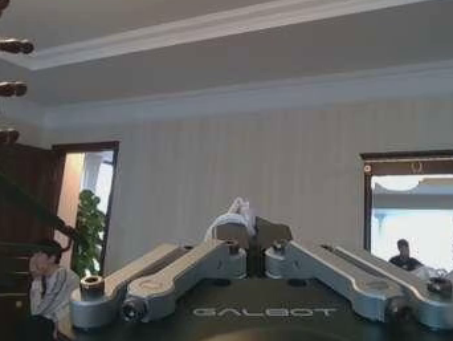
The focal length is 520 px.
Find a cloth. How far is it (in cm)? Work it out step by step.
Pixel: (49, 303)
Edge pixels: (44, 316), (60, 267)
Size in pixels = sqrt((60 - 44)**2 + (316 - 267)**2) = 52 px
Physical size ~ 34.0 cm
Distance = focal length * physical size / size in pixels = 520 * 34.0 / 52 = 340.0 cm
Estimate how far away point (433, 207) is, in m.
3.294
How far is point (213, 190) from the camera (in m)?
4.264
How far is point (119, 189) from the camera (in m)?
4.829
